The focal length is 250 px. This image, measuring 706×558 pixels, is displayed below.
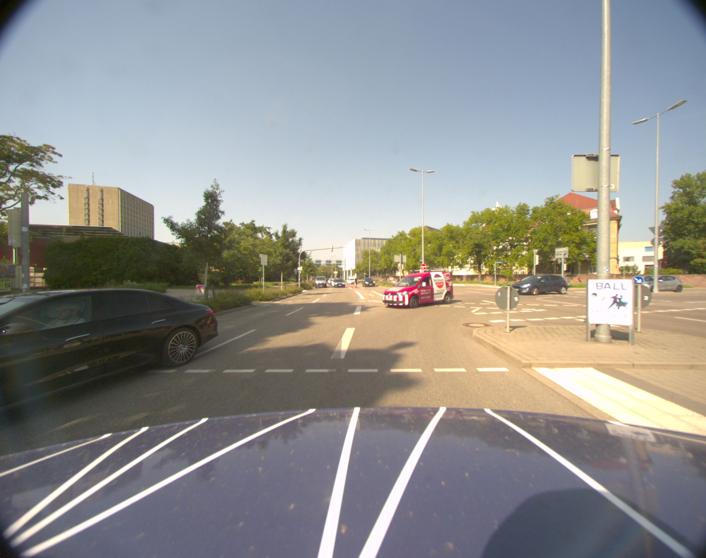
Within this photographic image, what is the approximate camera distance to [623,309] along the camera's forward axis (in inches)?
184

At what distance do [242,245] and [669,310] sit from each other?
107 feet

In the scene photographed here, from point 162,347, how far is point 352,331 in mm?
4762

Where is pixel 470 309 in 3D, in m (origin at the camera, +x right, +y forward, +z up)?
(5.74, 12.19, -1.48)

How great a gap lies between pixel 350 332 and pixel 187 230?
7591 millimetres

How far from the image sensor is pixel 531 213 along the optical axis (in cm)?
5785

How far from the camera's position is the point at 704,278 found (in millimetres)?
42987

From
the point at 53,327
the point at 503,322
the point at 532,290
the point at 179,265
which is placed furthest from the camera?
the point at 179,265

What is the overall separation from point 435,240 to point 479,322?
222 ft

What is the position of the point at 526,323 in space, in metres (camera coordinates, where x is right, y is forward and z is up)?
(5.97, 8.55, -1.52)

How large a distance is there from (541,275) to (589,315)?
208 ft

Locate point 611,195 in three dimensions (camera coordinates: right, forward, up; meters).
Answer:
(5.05, 4.83, 1.62)

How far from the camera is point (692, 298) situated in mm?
14624

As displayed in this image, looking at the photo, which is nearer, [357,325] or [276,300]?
[357,325]

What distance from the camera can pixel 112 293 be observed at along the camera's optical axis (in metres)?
20.2

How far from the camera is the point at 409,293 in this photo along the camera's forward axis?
40.0 ft

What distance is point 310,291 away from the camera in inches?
1277

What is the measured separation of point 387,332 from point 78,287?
29.4m

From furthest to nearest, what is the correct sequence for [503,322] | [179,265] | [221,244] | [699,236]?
[699,236]
[179,265]
[221,244]
[503,322]

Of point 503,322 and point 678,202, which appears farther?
point 678,202

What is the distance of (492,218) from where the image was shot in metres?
58.3

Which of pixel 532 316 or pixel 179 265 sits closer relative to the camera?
pixel 532 316

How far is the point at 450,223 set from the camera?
224 feet
